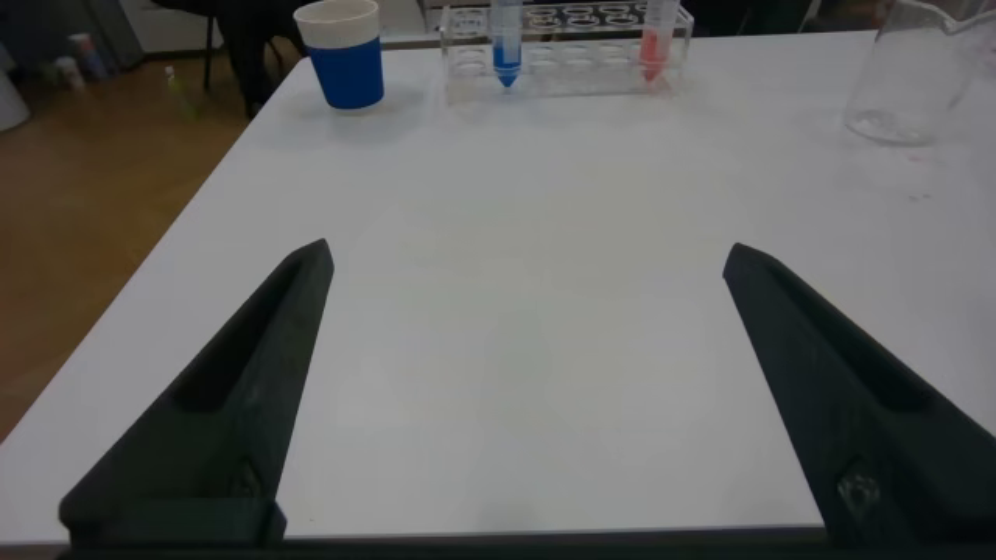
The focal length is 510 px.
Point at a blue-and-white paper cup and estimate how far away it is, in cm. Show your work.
Pixel: (336, 22)
Opposite edges: (310, 56), (380, 51)
Size in pixels = sqrt((380 - 310)^2 + (56 - 51)^2) = 70 px
Actual size: about 6.4 cm
Depth = focal length * actual size / size in pixels = 510 * 6.4 / 70 = 46.6 cm
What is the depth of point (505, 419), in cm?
24.7
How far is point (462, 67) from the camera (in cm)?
54.1
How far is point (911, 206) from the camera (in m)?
0.36
